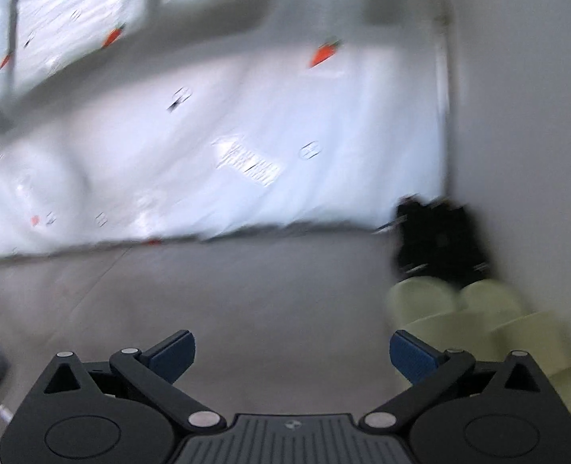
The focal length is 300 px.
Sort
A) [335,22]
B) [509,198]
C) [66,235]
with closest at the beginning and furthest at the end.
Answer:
[509,198] → [335,22] → [66,235]

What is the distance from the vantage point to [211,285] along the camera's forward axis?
1.661ft

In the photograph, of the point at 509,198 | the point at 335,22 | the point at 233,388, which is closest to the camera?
the point at 233,388

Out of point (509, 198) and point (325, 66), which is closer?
point (509, 198)

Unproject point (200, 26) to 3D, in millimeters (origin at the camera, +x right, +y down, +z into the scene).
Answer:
(-173, -422, 484)

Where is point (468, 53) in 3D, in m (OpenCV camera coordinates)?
(0.344, -0.354, 0.418)

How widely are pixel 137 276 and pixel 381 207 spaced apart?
53.8cm

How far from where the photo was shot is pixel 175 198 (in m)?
0.616

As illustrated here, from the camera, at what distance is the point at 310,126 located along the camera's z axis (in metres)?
0.548

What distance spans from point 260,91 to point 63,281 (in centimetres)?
63.3

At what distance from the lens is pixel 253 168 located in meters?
0.577

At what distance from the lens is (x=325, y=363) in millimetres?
323

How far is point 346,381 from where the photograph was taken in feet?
0.965

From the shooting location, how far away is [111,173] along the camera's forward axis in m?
0.623

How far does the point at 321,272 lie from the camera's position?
506 millimetres

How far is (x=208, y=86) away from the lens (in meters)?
0.536

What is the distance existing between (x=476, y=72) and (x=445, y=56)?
0.285ft

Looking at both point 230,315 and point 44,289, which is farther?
point 44,289

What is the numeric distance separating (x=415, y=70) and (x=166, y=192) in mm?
578

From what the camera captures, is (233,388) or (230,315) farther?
(230,315)

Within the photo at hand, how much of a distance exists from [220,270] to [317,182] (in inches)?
10.41

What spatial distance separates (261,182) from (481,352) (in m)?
0.489

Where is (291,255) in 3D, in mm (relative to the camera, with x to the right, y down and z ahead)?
(11, 45, 570)
